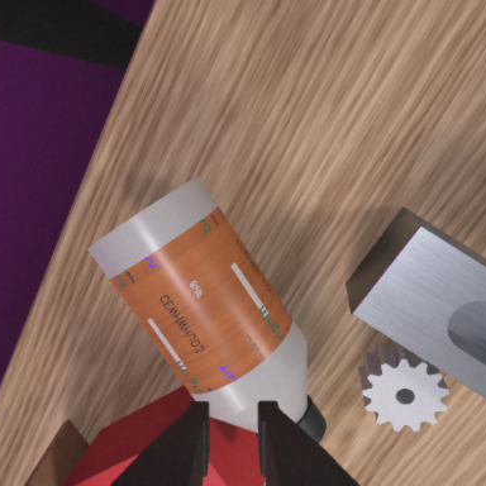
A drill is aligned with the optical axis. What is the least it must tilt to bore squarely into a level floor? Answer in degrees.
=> 18°
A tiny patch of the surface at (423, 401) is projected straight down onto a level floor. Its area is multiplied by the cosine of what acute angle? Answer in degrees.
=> 0°
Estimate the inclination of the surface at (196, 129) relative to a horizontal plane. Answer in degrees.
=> 0°
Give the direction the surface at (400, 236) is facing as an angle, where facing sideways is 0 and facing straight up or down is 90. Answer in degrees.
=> 0°
